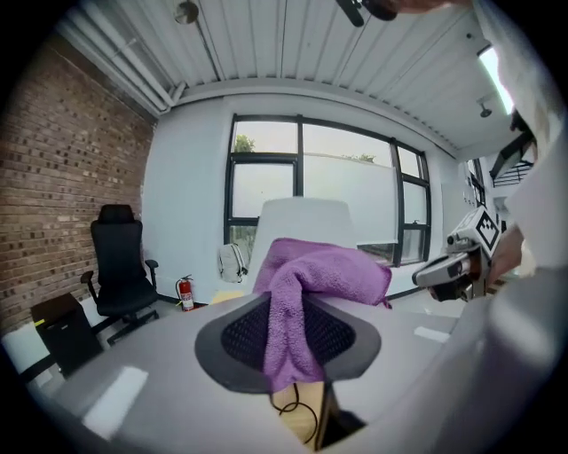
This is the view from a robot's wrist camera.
1. Need depth of the shade at (348, 191) from the camera.
5.7 ft
2. Need depth of pixel (358, 198) from the camera.
5.8 ft
3. Need depth of pixel (237, 123) from the camera.
5.3 ft
4. Need depth of pixel (190, 116) from the camera.
4.1 ft
